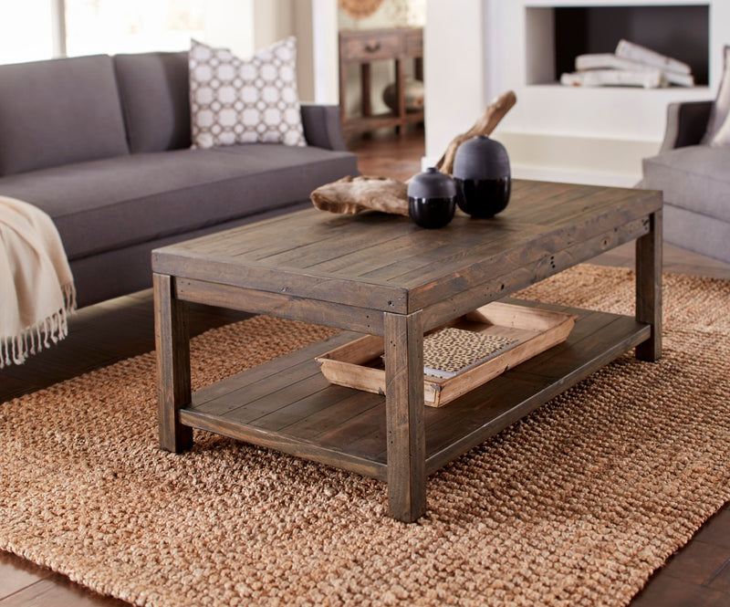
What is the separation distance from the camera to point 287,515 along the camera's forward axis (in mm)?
1961

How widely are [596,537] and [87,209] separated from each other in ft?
6.53

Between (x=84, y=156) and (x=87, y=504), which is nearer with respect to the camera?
(x=87, y=504)

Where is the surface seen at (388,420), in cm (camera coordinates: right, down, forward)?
(4, 22, 190)

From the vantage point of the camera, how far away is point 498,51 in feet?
18.4

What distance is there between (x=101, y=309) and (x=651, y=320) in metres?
1.93

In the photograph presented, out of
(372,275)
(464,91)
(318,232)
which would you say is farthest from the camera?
(464,91)

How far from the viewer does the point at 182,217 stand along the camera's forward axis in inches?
135

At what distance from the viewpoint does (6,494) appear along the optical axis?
2.09m

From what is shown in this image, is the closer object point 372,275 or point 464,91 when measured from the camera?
point 372,275

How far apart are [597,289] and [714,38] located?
198cm

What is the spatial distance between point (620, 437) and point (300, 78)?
4839 millimetres

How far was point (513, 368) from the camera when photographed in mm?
2449

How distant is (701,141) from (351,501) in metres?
2.72

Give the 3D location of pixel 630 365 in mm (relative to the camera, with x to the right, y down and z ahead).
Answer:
(741, 173, 2777)

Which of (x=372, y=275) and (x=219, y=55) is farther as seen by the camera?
(x=219, y=55)

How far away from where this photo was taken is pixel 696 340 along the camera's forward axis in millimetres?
2967

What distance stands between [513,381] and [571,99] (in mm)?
3416

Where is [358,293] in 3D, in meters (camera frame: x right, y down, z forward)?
(-0.01, -0.02, 1.89)

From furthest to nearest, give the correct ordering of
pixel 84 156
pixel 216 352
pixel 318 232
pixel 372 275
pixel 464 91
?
pixel 464 91, pixel 84 156, pixel 216 352, pixel 318 232, pixel 372 275

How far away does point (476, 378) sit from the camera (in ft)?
7.56

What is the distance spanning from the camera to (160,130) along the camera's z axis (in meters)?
4.12

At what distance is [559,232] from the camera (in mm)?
2271
